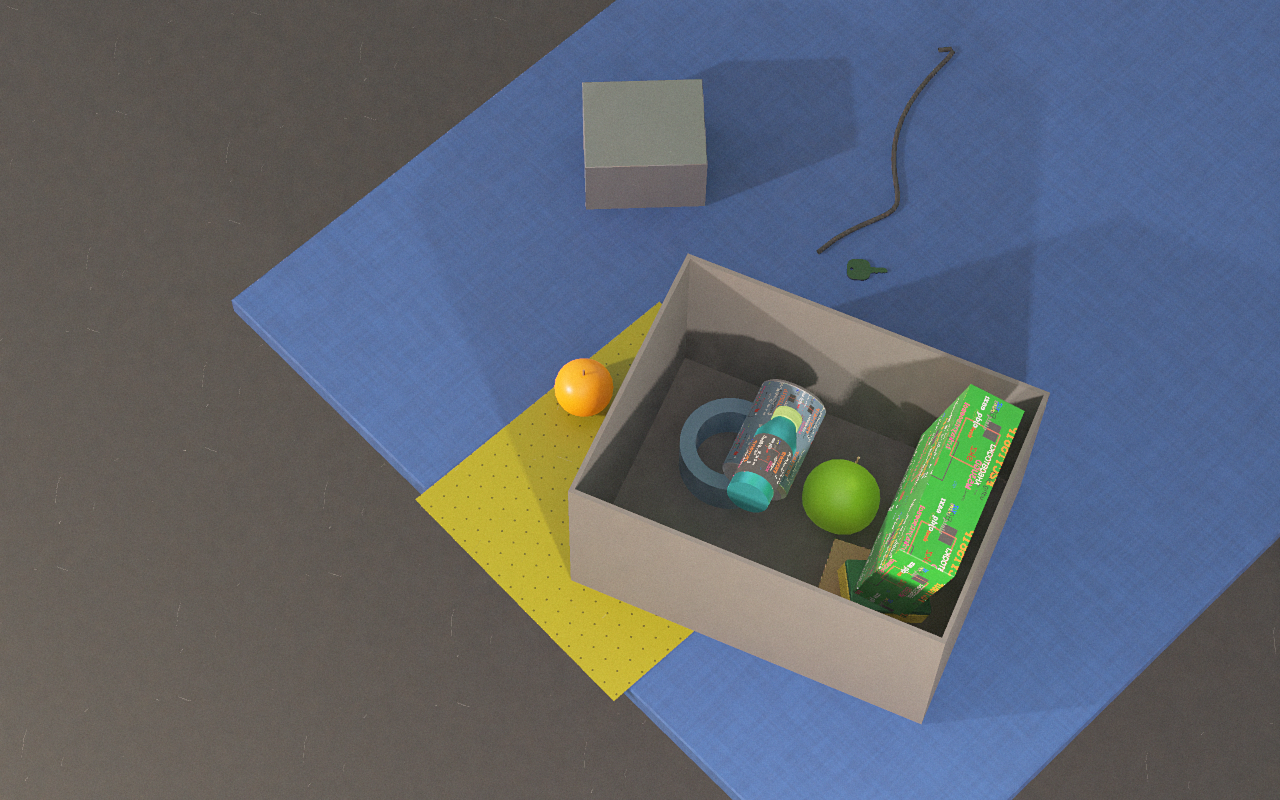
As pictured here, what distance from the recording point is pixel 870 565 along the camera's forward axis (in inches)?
106.27

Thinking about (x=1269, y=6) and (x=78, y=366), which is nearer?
(x=1269, y=6)

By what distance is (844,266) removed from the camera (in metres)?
3.01

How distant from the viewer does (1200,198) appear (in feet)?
10.04

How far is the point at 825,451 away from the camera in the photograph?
9.515 feet

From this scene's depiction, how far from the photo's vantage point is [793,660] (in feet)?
9.05

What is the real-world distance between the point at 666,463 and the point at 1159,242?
2.074ft

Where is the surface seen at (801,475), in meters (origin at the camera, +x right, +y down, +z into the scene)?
(0.175, 0.082, 2.887)

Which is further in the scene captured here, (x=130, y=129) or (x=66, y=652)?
(x=130, y=129)

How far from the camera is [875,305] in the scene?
2990mm

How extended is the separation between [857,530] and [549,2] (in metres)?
1.46

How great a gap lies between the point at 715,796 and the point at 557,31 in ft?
4.01

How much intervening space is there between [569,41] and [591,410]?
51.2 cm

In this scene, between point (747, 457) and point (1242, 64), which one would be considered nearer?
point (747, 457)

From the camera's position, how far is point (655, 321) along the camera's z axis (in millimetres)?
2725

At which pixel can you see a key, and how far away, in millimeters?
(862, 269), 3008 millimeters

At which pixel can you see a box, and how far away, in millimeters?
(939, 502), 2597 millimeters

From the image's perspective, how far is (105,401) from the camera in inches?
145.57

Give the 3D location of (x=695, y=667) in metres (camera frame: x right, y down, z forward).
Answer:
(0.058, 0.281, 2.787)
